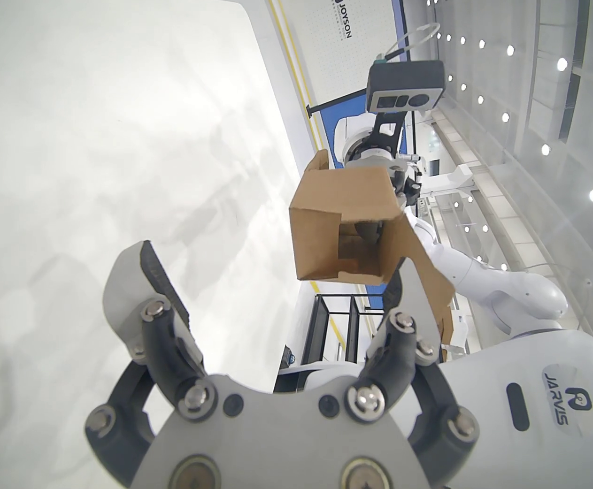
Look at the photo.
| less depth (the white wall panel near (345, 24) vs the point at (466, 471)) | The point at (466, 471). |
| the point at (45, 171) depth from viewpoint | 14.4 cm. |
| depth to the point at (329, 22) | 212.5 cm. |
